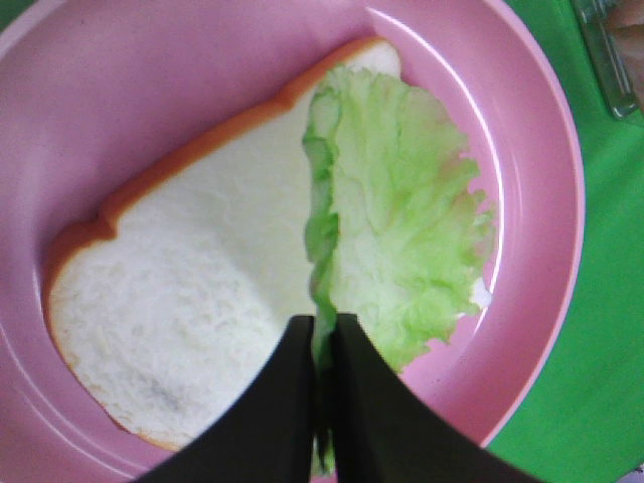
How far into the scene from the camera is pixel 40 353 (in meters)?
0.152

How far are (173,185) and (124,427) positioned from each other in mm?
79

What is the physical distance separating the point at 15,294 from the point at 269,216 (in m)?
0.077

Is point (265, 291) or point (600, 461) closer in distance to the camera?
point (265, 291)

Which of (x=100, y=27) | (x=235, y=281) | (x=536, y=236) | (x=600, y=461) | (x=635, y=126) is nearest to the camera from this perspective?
(x=100, y=27)

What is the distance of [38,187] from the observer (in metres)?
0.141

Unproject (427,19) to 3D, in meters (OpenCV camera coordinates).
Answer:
(0.033, -0.061, 0.153)

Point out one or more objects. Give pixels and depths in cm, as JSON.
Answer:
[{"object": "pale green lettuce leaf", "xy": [403, 221], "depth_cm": 15.7}, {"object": "round pink plate", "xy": [201, 79], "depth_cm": 14.6}]

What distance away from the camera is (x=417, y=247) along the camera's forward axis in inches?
6.37

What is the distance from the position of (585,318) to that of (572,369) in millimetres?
28

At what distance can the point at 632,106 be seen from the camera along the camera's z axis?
205mm

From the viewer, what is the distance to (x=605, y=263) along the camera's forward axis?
23.4 centimetres

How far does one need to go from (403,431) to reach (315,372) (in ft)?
0.115

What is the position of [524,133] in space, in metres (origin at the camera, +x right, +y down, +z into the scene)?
(0.072, -0.030, 0.175)

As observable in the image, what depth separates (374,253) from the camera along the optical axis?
15.5 centimetres

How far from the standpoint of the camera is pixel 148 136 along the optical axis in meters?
0.146

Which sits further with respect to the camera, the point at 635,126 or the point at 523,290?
the point at 635,126

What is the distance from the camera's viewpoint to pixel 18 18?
11.0 centimetres
